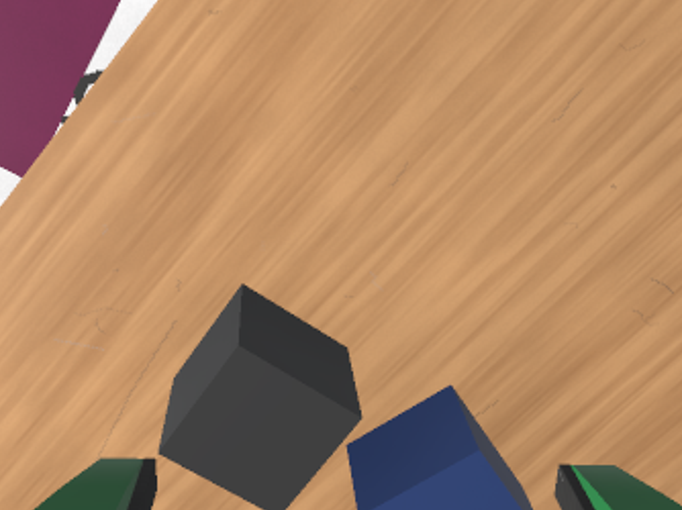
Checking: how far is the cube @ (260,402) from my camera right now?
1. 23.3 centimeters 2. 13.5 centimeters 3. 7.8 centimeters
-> 1.
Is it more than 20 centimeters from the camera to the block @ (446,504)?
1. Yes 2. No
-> 1.
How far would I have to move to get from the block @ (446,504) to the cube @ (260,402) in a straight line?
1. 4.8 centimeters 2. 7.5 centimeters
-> 2.
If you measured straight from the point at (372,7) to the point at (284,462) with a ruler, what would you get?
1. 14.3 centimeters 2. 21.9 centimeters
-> 1.
